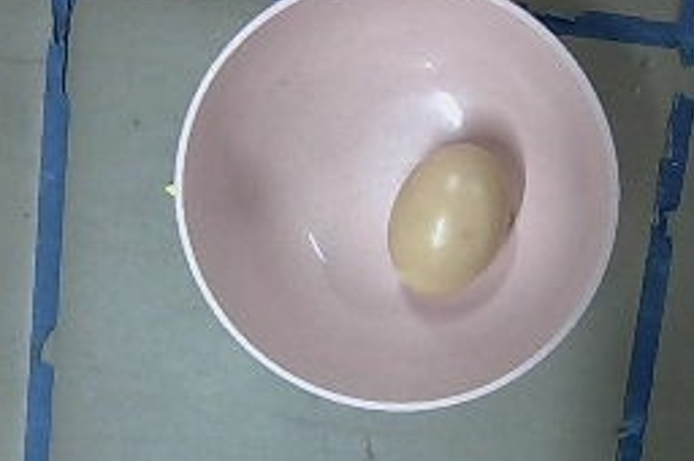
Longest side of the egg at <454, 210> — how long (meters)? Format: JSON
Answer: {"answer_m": 0.060}
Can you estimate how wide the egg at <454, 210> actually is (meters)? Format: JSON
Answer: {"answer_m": 0.041}
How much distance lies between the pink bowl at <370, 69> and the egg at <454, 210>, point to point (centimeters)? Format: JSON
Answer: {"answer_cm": 6.3}
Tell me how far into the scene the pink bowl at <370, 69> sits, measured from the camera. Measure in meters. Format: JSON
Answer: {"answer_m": 0.470}
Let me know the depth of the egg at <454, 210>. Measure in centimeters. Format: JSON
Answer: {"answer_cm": 46.2}
